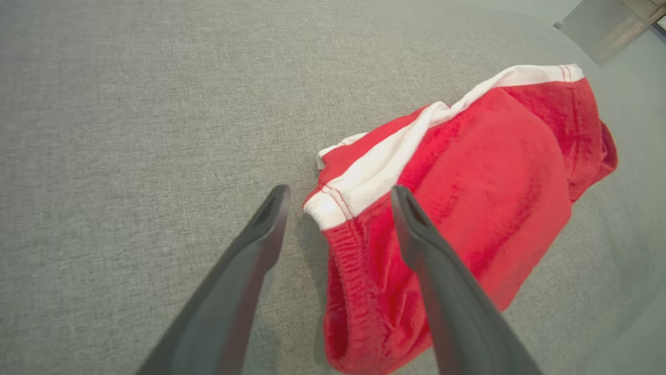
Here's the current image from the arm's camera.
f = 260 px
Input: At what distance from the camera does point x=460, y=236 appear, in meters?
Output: Approximately 0.142 meters.
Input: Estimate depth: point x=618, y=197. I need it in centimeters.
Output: Estimated at 26.5 centimeters.
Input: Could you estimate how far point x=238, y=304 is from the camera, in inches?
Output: It's roughly 2.5 inches from the lens.
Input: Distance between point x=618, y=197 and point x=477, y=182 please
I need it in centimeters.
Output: Estimated: 24.7 centimeters.
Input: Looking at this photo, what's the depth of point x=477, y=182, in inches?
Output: Maybe 6.3 inches.
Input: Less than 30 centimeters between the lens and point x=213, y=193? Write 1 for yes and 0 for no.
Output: 1
